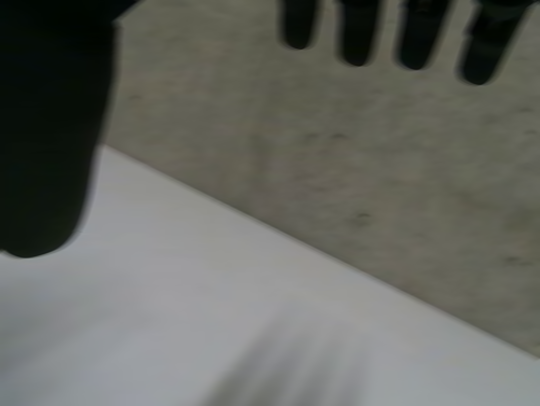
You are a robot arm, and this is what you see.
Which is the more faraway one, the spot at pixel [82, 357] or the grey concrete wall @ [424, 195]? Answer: grey concrete wall @ [424, 195]
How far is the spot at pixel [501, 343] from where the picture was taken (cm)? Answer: 55.8
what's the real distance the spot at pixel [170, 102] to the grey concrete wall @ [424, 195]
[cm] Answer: 42.1
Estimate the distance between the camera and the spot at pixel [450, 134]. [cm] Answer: 55.1
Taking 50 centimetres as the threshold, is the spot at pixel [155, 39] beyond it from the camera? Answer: yes
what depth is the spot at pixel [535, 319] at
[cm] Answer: 54.7
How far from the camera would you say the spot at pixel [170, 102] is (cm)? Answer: 69.7
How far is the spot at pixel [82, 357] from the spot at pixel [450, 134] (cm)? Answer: 49.0
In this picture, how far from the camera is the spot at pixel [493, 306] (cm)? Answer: 56.4
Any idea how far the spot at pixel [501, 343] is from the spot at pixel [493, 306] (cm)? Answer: 5.0
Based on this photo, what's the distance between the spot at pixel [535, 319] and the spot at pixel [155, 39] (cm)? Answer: 69.2
